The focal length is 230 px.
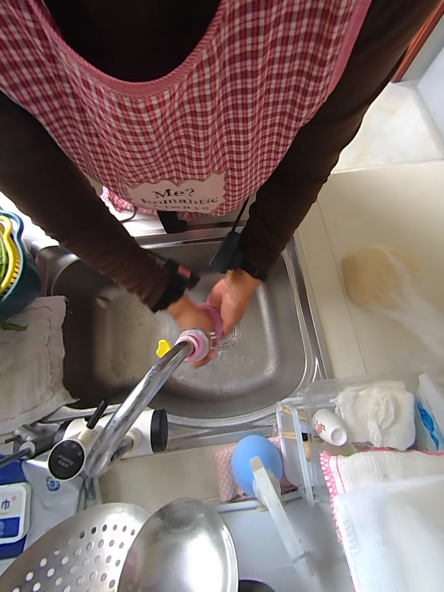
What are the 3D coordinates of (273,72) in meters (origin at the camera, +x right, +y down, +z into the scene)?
(0.037, -0.163, 0.171)

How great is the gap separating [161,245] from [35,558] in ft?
1.51

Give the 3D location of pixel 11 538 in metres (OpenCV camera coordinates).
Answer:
(-0.275, 0.318, 0.306)

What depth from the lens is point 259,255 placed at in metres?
0.40

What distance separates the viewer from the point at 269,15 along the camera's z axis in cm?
13.8

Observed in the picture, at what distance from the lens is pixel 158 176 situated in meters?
0.23

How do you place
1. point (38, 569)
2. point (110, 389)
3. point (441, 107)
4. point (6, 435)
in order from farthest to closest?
point (441, 107) > point (110, 389) > point (6, 435) > point (38, 569)

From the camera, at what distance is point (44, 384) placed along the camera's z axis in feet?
1.39

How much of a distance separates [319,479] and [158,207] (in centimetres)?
41.6

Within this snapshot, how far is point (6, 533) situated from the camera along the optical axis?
1.012 ft

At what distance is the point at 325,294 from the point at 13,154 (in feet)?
1.60

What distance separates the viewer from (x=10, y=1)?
0.12 meters

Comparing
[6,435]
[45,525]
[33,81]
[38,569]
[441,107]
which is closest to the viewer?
[33,81]

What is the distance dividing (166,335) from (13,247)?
0.36m

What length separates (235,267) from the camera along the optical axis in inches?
15.03

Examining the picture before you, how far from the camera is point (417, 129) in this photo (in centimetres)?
151.0

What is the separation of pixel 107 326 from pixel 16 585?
460 mm

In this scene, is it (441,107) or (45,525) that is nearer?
(45,525)

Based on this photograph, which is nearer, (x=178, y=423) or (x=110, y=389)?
(x=178, y=423)

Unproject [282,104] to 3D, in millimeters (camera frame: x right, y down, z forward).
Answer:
(50, -158, 194)

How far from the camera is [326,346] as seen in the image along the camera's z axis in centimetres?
44.5

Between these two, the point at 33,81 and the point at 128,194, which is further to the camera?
the point at 128,194

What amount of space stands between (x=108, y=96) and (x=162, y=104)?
0.096 ft
